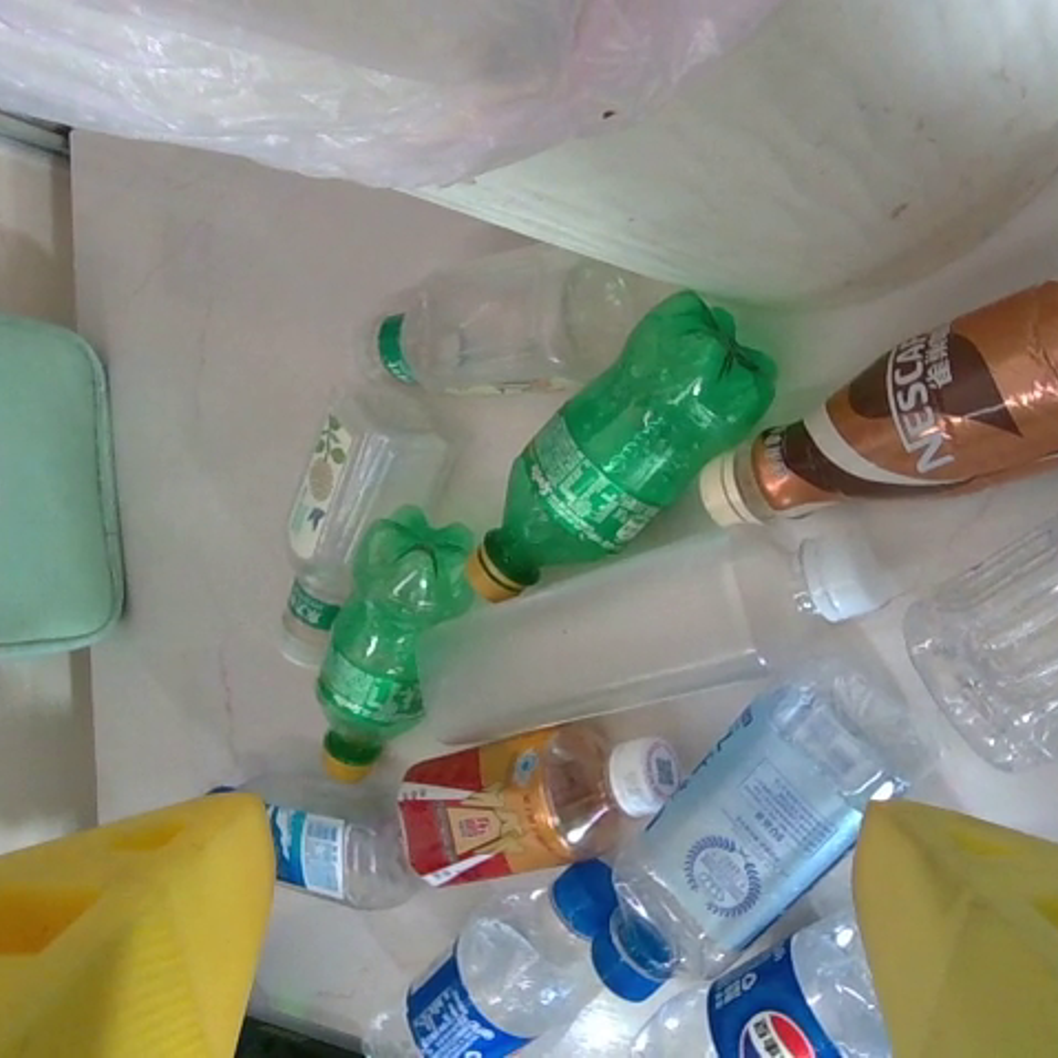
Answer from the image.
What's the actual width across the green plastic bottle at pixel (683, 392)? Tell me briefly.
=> My estimate is 5.6 centimetres.
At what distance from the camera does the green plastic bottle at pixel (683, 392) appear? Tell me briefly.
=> Maybe 32.6 centimetres.
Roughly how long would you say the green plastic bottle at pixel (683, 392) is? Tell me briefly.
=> It's 15.8 centimetres long.
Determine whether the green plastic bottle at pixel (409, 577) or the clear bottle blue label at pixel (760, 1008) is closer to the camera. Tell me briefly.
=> The clear bottle blue label sits closer.
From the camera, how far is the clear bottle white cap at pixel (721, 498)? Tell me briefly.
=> Roughly 33.8 centimetres.
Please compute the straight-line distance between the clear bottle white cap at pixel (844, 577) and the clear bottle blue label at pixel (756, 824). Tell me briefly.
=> Just about 9.1 centimetres.
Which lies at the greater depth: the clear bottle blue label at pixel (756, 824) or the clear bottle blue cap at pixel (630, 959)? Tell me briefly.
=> The clear bottle blue cap is the more distant one.
